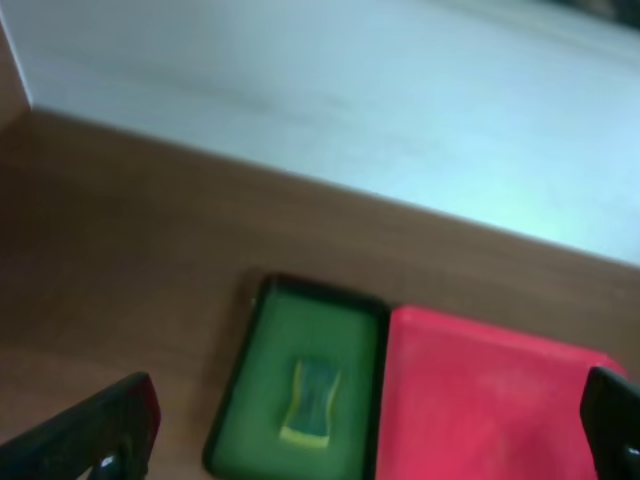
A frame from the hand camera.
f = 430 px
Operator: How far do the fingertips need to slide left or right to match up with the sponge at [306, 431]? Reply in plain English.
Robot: 78mm to the left to line up with the sponge at [306, 431].
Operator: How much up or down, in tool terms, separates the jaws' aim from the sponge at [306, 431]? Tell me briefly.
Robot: I'd say 344mm down.
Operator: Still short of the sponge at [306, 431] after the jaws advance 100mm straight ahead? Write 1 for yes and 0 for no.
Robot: 1
